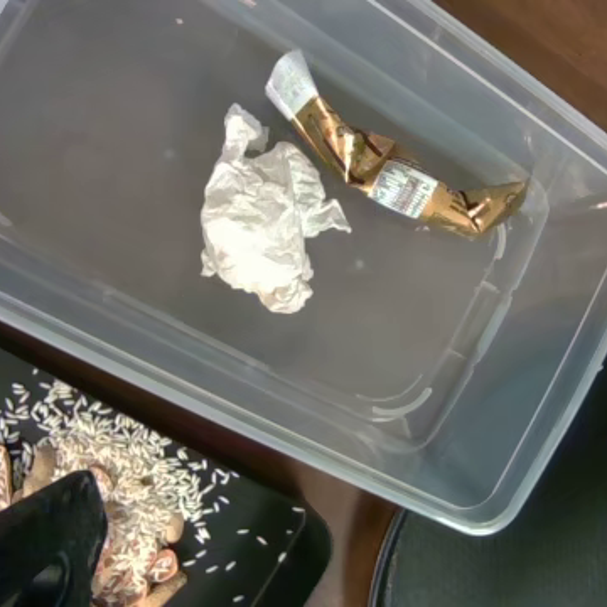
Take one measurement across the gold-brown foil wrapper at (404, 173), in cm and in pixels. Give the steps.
Real size ≈ 12.5 cm
Endpoints: (293, 125), (507, 217)
Apparent size = √((507 − 293)² + (217 − 125)²) = 233 px
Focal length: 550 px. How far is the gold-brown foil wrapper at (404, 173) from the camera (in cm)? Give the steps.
Distance = focal length × real size / apparent size = 550 × 12.5 / 233 = 29.5 cm
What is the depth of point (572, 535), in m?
0.372
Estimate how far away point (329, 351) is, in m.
0.323
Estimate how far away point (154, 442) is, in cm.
30.0
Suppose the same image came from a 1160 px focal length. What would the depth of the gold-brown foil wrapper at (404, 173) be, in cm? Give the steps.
Distance = focal length × real size / apparent size = 1160 × 12.5 / 233 = 62.2 cm
